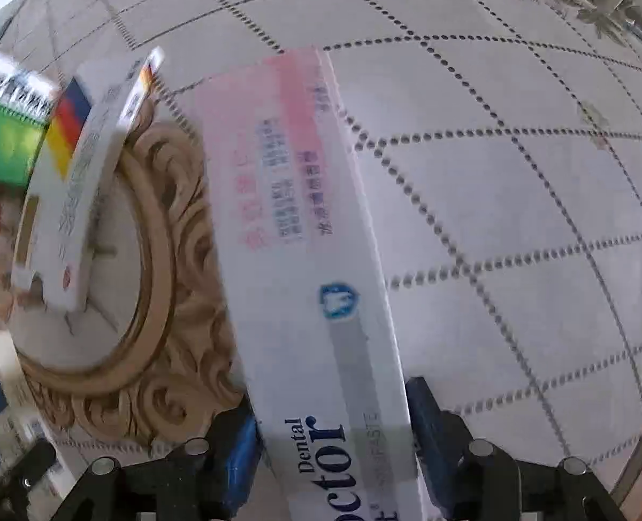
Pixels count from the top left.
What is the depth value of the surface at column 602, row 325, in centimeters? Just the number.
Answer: 10.0
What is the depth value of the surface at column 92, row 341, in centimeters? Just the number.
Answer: 12.4
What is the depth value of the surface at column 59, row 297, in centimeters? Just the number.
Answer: 12.7
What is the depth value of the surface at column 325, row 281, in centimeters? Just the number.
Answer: 8.5
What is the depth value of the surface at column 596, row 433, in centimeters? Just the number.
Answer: 9.6
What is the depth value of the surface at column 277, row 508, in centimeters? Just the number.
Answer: 11.2
